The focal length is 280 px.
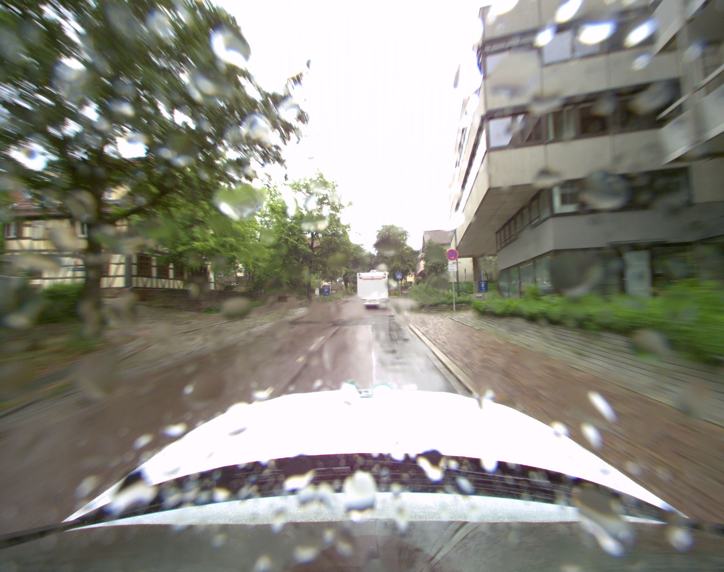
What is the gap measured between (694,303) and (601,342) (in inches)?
51.7

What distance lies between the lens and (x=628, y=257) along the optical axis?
37.6 feet

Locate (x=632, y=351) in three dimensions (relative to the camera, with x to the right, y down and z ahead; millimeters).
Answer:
(4182, 988, 4235)

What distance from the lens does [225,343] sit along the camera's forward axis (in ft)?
26.8

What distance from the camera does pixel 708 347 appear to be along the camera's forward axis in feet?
10.6

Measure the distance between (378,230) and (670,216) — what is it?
129ft

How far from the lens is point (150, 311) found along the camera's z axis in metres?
16.2

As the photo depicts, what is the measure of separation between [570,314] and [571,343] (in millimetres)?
567

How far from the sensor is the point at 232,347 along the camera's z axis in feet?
25.2

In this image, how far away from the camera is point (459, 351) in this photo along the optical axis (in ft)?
20.0

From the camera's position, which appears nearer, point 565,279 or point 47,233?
point 565,279

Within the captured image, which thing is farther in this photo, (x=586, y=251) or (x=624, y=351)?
(x=586, y=251)

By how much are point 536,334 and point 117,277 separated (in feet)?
72.8

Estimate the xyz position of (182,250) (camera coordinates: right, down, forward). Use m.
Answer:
(-9.36, -1.82, 14.52)

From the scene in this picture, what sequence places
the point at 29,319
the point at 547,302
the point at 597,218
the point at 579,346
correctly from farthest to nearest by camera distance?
the point at 597,218 → the point at 29,319 → the point at 547,302 → the point at 579,346

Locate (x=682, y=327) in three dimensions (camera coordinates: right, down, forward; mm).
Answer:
(4149, 525, 3542)

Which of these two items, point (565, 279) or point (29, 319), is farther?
point (565, 279)

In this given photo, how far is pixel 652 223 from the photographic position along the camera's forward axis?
440 inches

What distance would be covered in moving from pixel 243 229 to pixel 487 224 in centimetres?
1668

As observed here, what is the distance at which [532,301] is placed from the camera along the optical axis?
764cm

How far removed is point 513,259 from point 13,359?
20.6 meters

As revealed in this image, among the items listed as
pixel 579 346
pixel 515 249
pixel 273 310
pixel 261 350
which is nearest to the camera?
pixel 579 346

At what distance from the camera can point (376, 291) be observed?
19.6m
